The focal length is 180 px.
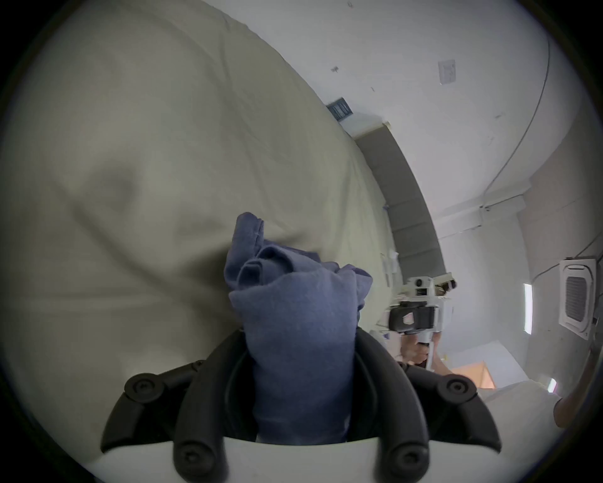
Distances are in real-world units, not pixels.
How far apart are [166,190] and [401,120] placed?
5.414 feet

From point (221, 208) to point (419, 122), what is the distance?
5.752ft

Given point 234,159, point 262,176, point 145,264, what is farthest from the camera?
point 262,176

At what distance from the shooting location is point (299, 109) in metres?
0.381

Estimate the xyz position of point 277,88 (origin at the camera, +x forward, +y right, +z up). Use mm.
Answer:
(320, -57, 367)

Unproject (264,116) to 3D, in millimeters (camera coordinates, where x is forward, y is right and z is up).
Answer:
(231, -58, 197)

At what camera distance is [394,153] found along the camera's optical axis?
1.076 metres

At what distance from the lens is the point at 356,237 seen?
1.411 ft

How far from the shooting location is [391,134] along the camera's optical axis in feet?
3.679

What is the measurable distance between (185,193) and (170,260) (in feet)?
0.168

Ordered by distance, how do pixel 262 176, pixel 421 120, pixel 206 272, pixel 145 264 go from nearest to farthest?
pixel 145 264 < pixel 206 272 < pixel 262 176 < pixel 421 120

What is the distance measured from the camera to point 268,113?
0.797ft

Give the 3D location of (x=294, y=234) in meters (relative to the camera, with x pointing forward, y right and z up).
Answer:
(0.213, -0.009, 0.009)

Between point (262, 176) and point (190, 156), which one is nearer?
point (190, 156)

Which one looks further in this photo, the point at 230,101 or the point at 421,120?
the point at 421,120

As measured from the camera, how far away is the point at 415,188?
3.207 ft

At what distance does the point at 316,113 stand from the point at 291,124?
0.311 metres

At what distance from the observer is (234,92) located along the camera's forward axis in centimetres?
18.1

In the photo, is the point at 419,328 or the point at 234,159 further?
the point at 419,328

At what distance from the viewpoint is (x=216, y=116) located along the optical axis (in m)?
0.149

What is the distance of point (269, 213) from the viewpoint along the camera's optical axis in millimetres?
186

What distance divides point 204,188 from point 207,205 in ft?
0.052

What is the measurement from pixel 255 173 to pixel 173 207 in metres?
0.103
